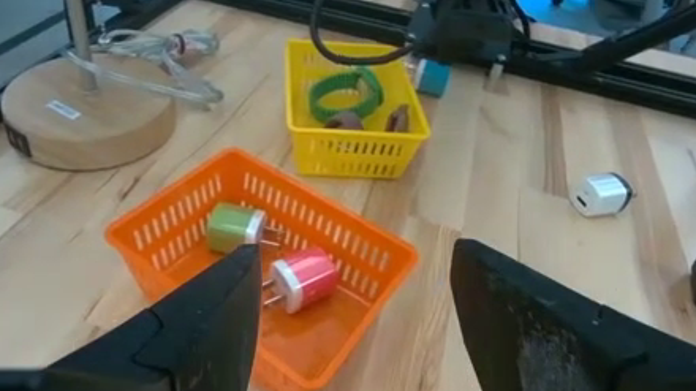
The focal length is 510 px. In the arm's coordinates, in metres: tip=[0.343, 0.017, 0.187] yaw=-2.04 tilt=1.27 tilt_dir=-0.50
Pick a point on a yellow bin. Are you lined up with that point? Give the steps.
Yellow bin: pixel (370, 152)
Spot straight below the gripper: below the picture
Offset right in the picture ≈ 0.050 m
Offset up in the picture ≈ 0.268 m
Picture right, in the arm's axes = (cos(yaw), sin(yaw)) = (cos(-2.04), sin(-2.04)) = (-0.452, -0.892)
Picture up, in the arm's axes = (-sin(yaw), cos(yaw)) = (0.892, -0.452)
Move = offset right × picture right + offset up × picture up = 0.050 × (-0.452, -0.892) + 0.268 × (0.892, -0.452) = (0.216, -0.166) m
New position = tip + move = (0.343, 0.017) + (0.216, -0.166) = (0.559, -0.149) m
Distance to move = √(0.216² + (-0.166)²) = 0.272 m
Lined up (within 0.02 m)? 0.272 ≥ 0.02, so no
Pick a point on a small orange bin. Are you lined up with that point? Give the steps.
Small orange bin: pixel (310, 336)
Spot straight below the gripper: below the picture
Offset right in the picture ≈ 0.006 m
Offset up in the picture ≈ 0.115 m
Picture right, in the arm's axes = (cos(yaw), sin(yaw)) = (cos(-2.04), sin(-2.04)) = (-0.452, -0.892)
Picture up, in the arm's axes = (-sin(yaw), cos(yaw)) = (0.892, -0.452)
Move = offset right × picture right + offset up × picture up = 0.006 × (-0.452, -0.892) + 0.115 × (0.892, -0.452) = (0.100, -0.057) m
New position = tip + move = (0.343, 0.017) + (0.100, -0.057) = (0.443, -0.040) m
Distance to move = √(0.100² + (-0.057)²) = 0.115 m
Lined up (within 0.02 m)? 0.115 ≥ 0.02, so no
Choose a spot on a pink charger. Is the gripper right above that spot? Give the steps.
Pink charger: pixel (304, 271)
Spot straight below the gripper: below the picture
Offset right in the picture ≈ -0.001 m
Offset up in the picture ≈ 0.141 m
Picture right, in the arm's axes = (cos(yaw), sin(yaw)) = (cos(-2.04), sin(-2.04)) = (-0.452, -0.892)
Picture up, in the arm's axes = (-sin(yaw), cos(yaw)) = (0.892, -0.452)
Move = offset right × picture right + offset up × picture up = -0.001 × (-0.452, -0.892) + 0.141 × (0.892, -0.452) = (0.126, -0.063) m
New position = tip + move = (0.343, 0.017) + (0.126, -0.063) = (0.469, -0.046) m
Distance to move = √(0.126² + (-0.063)²) = 0.141 m
Lined up (within 0.02 m)? 0.141 ≥ 0.02, so no
